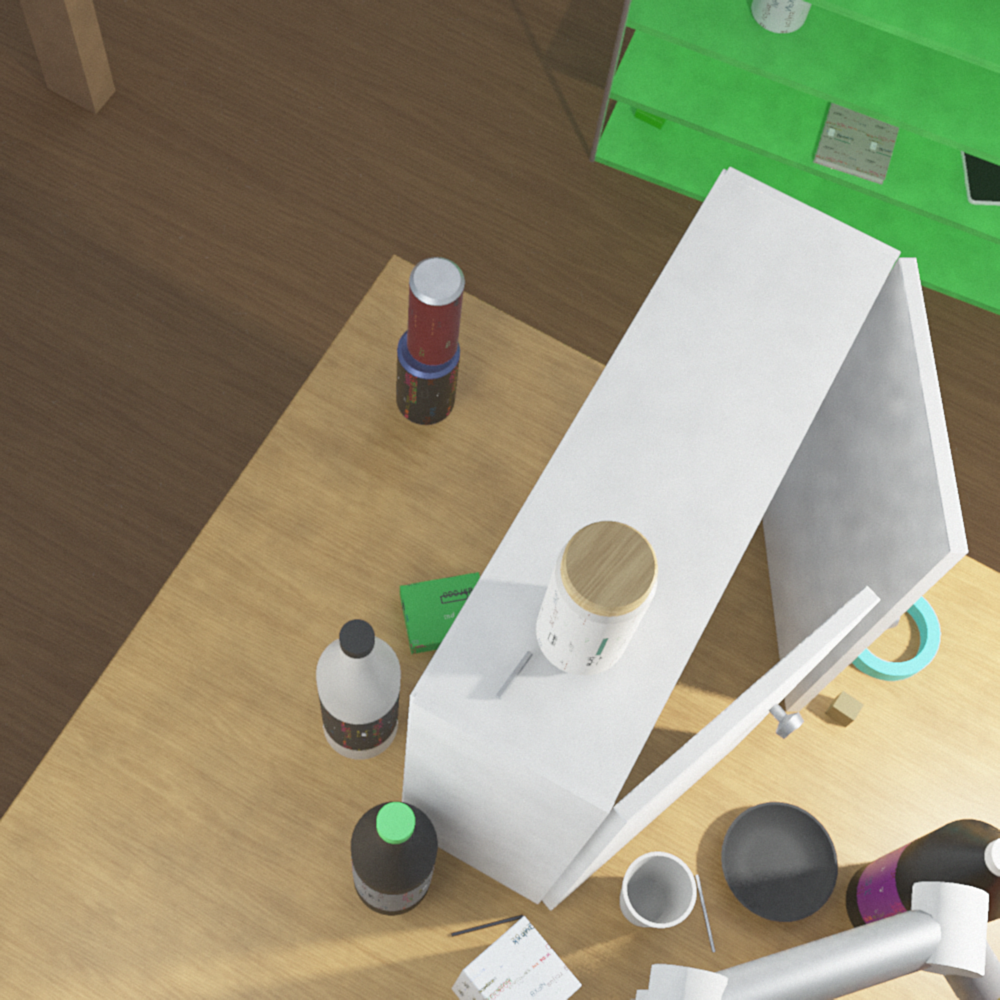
A gripper closing on the jar at (596,597) needs an opening of about 0.06 metres.
The jar at (596,597) sits 0.92 metres from the camera.
